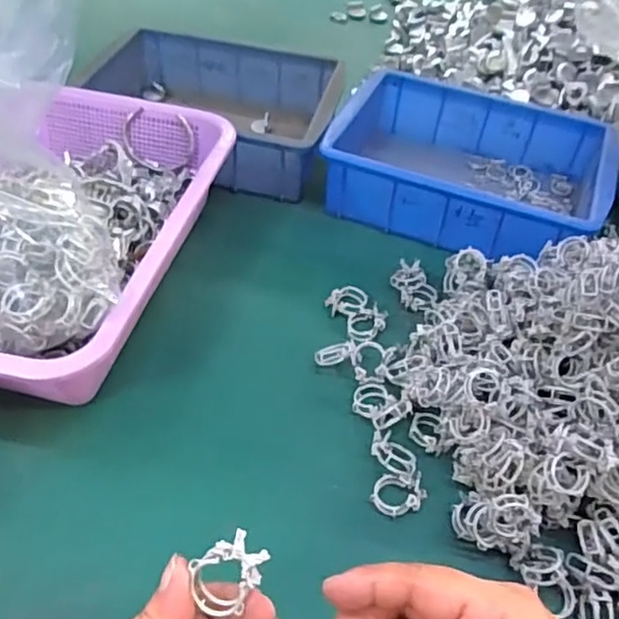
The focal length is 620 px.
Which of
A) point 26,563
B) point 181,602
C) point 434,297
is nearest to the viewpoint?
point 181,602

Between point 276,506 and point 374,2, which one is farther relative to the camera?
point 374,2

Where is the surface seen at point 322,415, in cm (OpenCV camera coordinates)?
(0.9, 7.4, 43.2)

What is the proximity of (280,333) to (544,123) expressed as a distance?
0.346m

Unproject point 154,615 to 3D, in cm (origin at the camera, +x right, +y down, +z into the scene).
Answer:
(-6.0, 11.8, 23.8)

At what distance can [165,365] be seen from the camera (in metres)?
0.449

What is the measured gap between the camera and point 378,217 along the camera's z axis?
555mm

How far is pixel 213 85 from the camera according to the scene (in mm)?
684

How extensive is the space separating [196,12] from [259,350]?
0.616m

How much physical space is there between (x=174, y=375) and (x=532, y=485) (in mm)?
250

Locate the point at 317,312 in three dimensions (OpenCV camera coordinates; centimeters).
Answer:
(0.7, 0.3, 49.1)

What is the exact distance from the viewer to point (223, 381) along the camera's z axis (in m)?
0.448

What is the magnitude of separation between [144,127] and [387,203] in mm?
226

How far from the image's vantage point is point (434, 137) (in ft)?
2.149

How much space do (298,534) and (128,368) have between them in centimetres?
17.0

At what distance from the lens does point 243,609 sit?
24.6 centimetres

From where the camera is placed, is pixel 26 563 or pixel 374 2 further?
pixel 374 2

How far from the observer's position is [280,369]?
1.498ft

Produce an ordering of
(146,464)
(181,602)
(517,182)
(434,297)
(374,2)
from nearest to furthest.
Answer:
(181,602)
(146,464)
(434,297)
(517,182)
(374,2)

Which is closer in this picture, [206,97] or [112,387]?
[112,387]

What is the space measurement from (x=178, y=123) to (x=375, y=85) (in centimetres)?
20.7

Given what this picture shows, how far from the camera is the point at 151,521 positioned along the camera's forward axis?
374 millimetres

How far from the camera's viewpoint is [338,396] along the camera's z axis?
1.451ft
